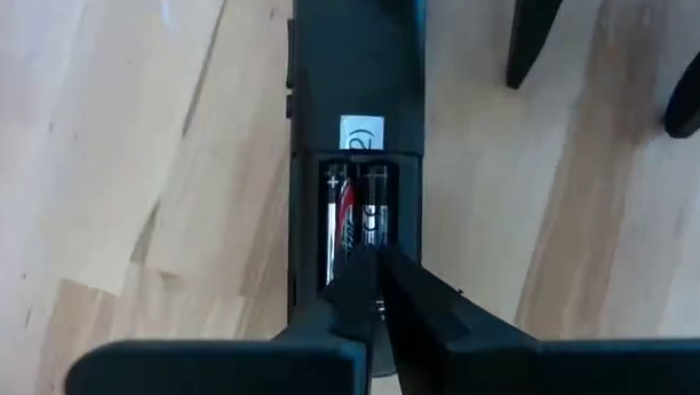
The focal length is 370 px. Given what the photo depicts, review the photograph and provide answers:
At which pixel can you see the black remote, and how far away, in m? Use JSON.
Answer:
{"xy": [356, 120], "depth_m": 0.097}

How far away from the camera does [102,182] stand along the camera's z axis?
0.116 m

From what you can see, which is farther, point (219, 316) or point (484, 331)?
point (219, 316)

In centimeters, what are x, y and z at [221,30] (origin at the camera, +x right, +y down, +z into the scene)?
(-4.0, -5.2, 11.4)

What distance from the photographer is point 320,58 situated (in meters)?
0.097

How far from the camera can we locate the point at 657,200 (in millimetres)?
108

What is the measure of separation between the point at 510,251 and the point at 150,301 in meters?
0.112

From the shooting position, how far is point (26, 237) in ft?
0.385

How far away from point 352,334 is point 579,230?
0.085 m

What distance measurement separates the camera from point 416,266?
0.091 metres

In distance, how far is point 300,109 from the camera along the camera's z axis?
9.8cm

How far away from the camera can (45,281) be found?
117 mm

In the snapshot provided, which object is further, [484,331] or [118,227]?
[118,227]

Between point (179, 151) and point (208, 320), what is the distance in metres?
0.053

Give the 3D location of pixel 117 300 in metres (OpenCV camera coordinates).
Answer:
(-0.074, 0.033, 0.116)

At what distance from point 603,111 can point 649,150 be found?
17 millimetres

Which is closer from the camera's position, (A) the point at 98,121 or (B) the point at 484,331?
(B) the point at 484,331

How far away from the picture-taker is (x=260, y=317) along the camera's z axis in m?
0.114
